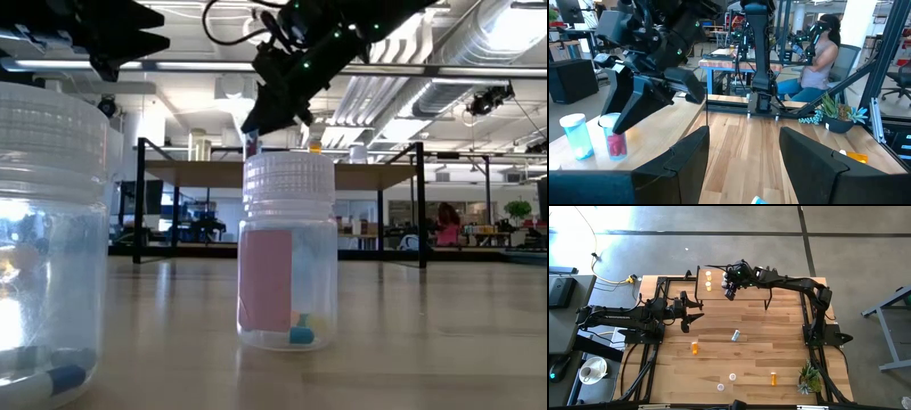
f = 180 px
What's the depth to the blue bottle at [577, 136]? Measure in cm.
approximately 24 centimeters

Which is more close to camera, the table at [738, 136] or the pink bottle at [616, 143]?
the pink bottle

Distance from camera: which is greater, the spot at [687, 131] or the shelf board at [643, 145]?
the spot at [687, 131]

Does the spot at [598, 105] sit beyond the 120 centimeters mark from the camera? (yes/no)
yes

